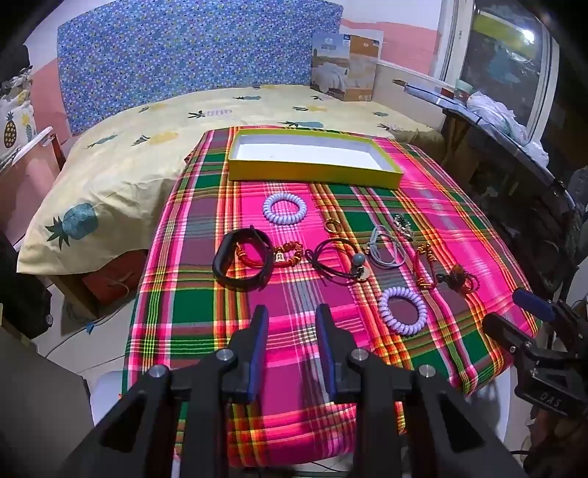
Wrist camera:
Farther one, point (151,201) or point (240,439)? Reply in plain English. Point (151,201) is more distant.
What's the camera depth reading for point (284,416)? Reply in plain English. Roughly 130 mm from the viewpoint.
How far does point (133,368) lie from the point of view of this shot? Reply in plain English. Approximately 131 mm.
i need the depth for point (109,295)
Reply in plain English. The depth is 621 mm.
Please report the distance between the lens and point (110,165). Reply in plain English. 467 mm, roughly.
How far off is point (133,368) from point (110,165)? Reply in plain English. Close to 628 mm.
